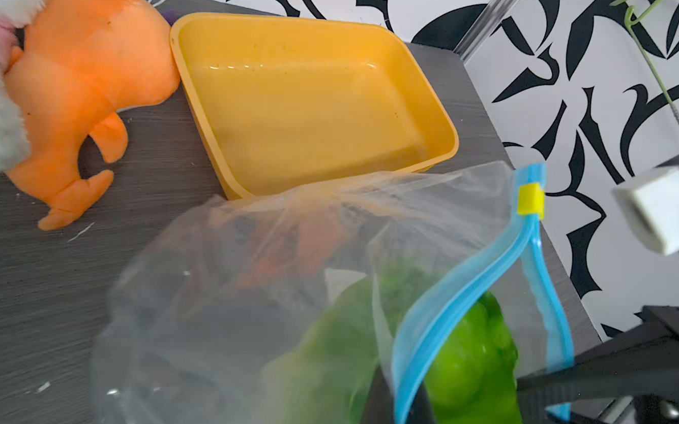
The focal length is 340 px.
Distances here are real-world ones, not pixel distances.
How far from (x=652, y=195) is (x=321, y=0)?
588 millimetres

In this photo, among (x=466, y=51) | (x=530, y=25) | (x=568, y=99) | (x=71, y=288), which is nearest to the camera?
(x=71, y=288)

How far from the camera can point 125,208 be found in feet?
1.193

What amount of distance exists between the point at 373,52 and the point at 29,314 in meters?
0.510

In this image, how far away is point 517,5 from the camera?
2.171ft

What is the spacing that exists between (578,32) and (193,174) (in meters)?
0.681

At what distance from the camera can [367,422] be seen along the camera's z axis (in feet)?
0.246

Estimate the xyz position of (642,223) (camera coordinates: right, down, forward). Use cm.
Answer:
(12.9, 0.5, 12.8)

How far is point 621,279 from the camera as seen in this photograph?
0.552m

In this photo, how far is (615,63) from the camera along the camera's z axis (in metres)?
0.514

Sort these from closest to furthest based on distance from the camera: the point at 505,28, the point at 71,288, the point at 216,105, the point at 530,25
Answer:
the point at 71,288 → the point at 216,105 → the point at 530,25 → the point at 505,28

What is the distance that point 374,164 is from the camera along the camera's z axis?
49.9 centimetres

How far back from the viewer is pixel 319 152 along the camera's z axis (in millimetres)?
471

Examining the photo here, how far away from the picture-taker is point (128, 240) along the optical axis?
13.92 inches

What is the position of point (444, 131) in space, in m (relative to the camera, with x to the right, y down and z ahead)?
(0.165, -0.117, 0.504)

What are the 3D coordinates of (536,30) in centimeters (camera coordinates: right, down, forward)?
(40.6, -35.2, 63.2)

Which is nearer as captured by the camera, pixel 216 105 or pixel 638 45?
pixel 216 105

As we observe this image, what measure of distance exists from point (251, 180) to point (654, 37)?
2.107 ft

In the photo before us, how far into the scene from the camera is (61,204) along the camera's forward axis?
32.5 centimetres

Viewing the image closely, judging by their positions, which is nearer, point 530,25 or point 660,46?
point 660,46

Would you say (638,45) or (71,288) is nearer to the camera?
(71,288)

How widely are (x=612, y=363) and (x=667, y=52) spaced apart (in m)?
0.582

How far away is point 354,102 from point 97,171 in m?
0.334
